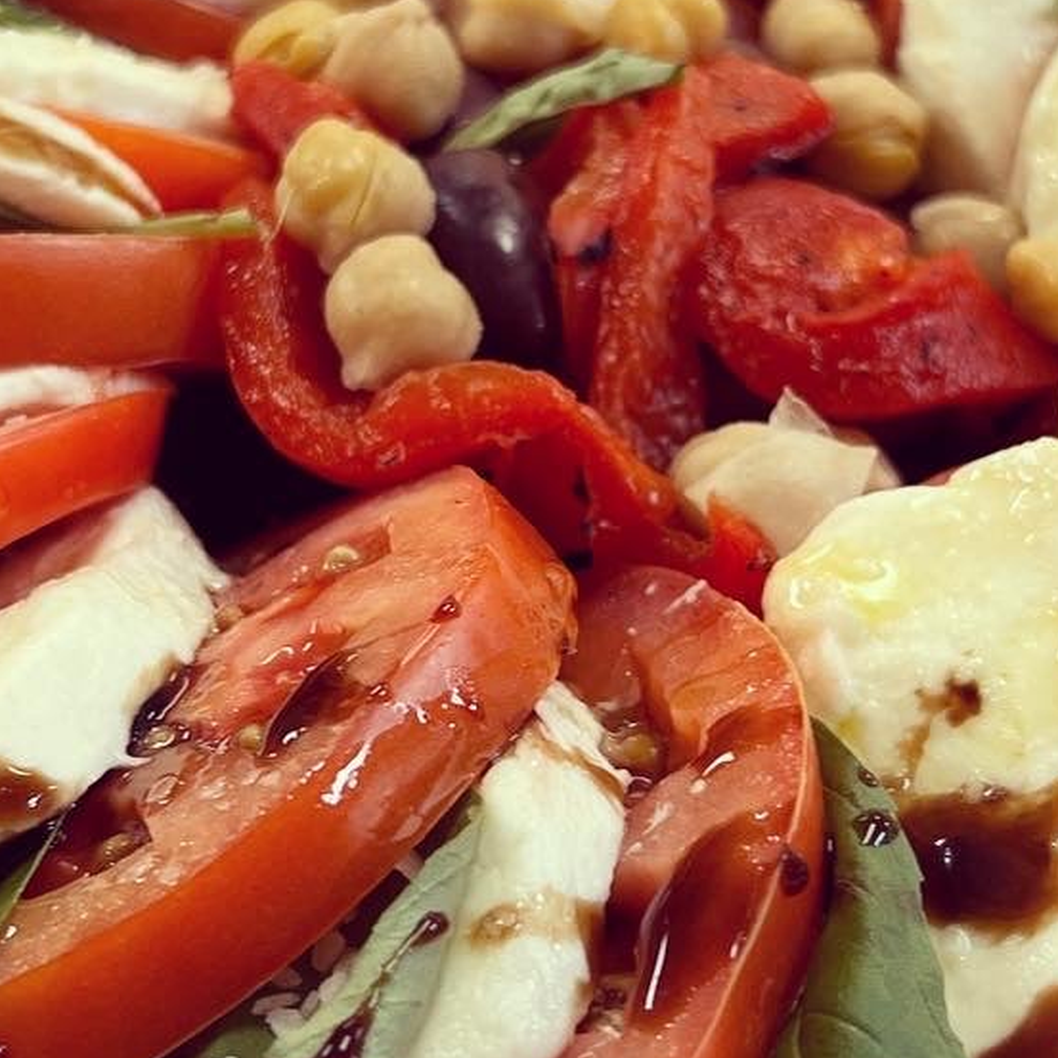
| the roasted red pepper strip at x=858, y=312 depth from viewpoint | 28.6cm |
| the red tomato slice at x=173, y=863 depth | 22.8cm |
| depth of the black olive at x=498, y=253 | 28.2cm |
